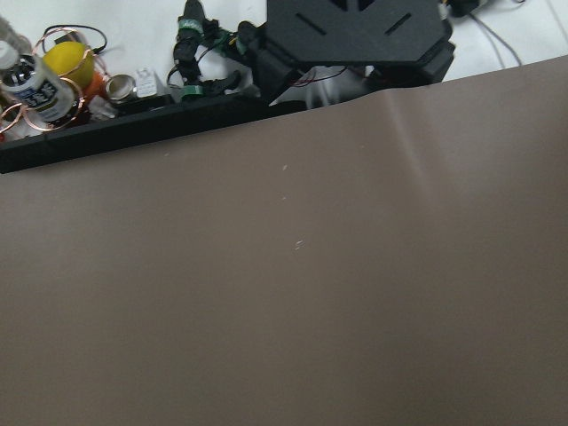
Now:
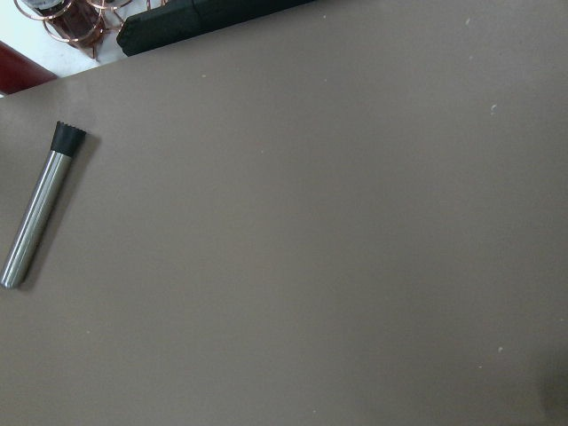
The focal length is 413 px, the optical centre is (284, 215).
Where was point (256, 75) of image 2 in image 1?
[101, 199]
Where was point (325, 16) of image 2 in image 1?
[167, 153]
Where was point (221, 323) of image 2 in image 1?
out of view
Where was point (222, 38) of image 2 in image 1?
[79, 165]
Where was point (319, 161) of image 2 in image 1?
[143, 280]
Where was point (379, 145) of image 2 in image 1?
[198, 269]
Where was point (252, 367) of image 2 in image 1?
out of view
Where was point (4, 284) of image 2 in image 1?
out of view
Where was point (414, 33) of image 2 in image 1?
[240, 173]
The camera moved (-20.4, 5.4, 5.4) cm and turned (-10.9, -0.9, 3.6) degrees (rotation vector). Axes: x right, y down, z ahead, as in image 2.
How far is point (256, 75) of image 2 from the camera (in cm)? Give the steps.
Same point in image 1: (101, 199)
Lens distortion: small
Without the rotation = (101, 199) rotated by (10.9, 0.9, -3.6) degrees = (101, 131)
Parallax in x = 101 - 256 = -155 px
Pixels from centre = 101 - 284 = -183 px
Depth = (focal length × move right - pixels from centre × move ahead) / parallax = (413 × (-20.4) - (-183) × 5.4) / (-155) = (-8425.2 - (-988.2)) / (-155) = -7437 / (-155) = 48.0 cm
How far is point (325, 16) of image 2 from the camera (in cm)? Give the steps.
Same point in image 1: (167, 153)
Lens distortion: small
Without the rotation = (167, 153) rotated by (10.9, 0.9, -3.6) degrees = (162, 78)
Parallax in x = 162 - 325 = -163 px
Pixels from centre = 162 - 284 = -122 px
Depth = (focal length × move right - pixels from centre × move ahead) / parallax = (413 × (-20.4) - (-122) × 5.4) / (-163) = (-8425.2 - (-658.8)) / (-163) = -7766.4 / (-163) = 47.6 cm
